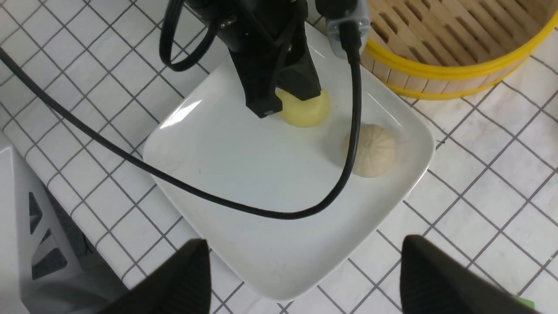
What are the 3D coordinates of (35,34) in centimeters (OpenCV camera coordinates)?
(-31.3, -16.2, 51.0)

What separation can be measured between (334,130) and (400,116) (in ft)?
0.219

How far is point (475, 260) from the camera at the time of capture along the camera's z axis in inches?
14.59

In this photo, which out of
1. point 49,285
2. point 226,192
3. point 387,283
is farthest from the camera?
point 49,285

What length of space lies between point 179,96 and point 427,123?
275 millimetres

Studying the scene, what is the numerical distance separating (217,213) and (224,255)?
46 millimetres

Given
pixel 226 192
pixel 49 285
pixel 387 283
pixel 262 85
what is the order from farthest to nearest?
pixel 49 285, pixel 226 192, pixel 387 283, pixel 262 85

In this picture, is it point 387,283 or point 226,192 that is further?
point 226,192

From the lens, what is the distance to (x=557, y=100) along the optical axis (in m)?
0.391

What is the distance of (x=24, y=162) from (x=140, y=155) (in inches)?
6.98

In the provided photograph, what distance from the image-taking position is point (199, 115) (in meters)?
0.439

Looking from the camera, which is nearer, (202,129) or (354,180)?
(354,180)

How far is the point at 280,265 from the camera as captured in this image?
0.389 metres

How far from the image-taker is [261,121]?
16.87 inches

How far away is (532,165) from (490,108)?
6.7 centimetres

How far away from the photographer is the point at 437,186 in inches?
15.35

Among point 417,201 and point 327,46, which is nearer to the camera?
point 417,201

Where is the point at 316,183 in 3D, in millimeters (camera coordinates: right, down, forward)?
(39, 23, 405)

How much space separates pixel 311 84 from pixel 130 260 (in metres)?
0.269

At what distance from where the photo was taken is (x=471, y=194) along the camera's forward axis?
38.3cm

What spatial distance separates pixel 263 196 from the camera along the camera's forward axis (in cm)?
41.1

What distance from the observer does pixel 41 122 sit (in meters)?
0.481

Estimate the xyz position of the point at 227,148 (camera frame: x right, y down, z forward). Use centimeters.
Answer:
(-5.6, -1.3, 42.8)
